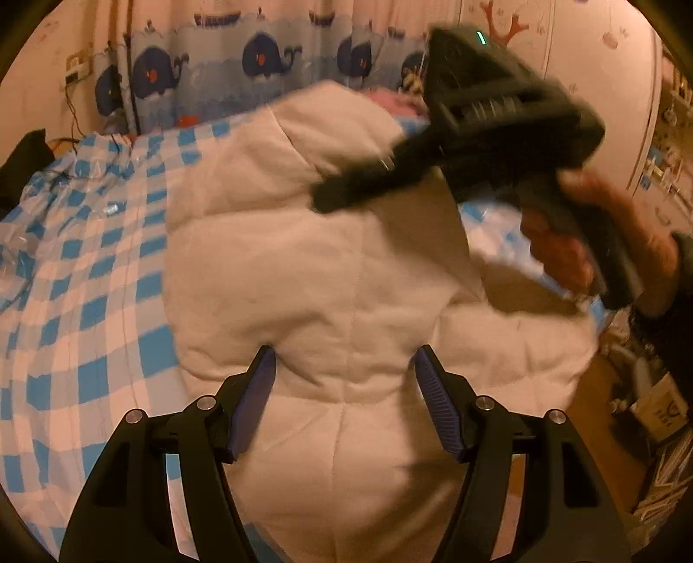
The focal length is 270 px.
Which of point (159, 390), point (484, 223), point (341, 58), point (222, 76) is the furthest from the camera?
point (341, 58)

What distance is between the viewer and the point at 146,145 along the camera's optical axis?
1.908ft

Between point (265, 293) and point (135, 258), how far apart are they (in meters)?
0.389

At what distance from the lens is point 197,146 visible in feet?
1.987

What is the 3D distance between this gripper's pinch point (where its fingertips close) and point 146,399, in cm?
23.7

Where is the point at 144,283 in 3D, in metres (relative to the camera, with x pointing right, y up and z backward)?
(-0.288, -0.001, -0.307)

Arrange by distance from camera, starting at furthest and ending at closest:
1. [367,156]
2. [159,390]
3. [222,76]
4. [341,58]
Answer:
[341,58]
[222,76]
[159,390]
[367,156]

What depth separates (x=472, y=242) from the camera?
15.55 inches

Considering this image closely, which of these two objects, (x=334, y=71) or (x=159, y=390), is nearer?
(x=159, y=390)

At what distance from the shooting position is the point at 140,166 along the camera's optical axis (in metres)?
0.537

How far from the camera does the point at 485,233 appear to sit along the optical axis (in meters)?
0.406

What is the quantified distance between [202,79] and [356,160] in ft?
3.415

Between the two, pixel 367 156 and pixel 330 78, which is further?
pixel 330 78

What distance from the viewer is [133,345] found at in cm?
24.1

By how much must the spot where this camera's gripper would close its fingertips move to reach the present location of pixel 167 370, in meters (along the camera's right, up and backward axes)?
(-0.194, -0.062, -0.104)

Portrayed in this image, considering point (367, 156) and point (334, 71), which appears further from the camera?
point (334, 71)

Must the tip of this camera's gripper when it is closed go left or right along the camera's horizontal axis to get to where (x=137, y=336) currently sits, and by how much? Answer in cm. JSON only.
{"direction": "left", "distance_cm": 25.3}

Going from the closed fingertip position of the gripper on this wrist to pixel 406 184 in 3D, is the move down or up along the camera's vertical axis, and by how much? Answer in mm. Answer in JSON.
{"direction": "up", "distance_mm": 83}

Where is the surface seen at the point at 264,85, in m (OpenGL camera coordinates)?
(-0.331, 0.810, -0.843)

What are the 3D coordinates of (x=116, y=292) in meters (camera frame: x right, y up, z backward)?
(-0.330, -0.015, -0.282)

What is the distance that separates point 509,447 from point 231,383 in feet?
0.301

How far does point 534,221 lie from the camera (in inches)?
5.43

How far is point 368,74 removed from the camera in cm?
105.3

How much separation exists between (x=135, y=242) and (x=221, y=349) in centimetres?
43.5

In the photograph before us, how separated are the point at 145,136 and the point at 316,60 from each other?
29.64 inches

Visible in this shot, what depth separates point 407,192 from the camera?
126 mm
